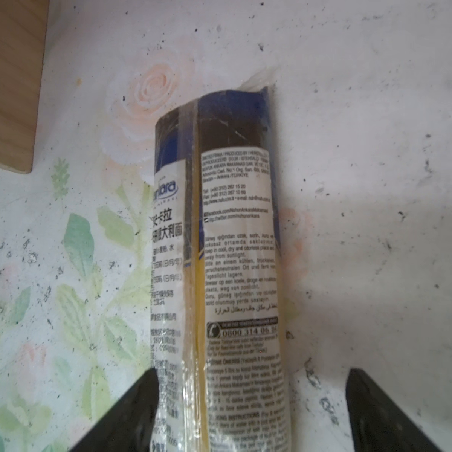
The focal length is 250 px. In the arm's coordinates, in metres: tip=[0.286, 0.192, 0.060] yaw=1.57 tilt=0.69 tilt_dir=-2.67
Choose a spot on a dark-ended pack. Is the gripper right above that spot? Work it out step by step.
Dark-ended pack: at (231, 234)
Spot straight below the gripper: (270, 361)
Offset right in the image ≈ -0.018 m
Offset up in the image ≈ 0.056 m
Image right, in the arm's axes = (cos(yaw), sin(yaw)) = (cos(1.57), sin(1.57)) = (0.001, 1.000)
Image up, in the arm's axes = (-sin(yaw), cos(yaw)) = (-1.000, 0.001)
Move = offset right × image right + offset up × image up = -0.018 × (0.001, 1.000) + 0.056 × (-1.000, 0.001) = (-0.056, -0.018) m
Target = tip + move = (0.286, 0.192) + (-0.056, -0.018) = (0.230, 0.174) m
Length of the move = √((-0.056)² + (-0.018)²) = 0.059 m
Lined up (within 0.02 m)? 0.059 ≥ 0.02, so no
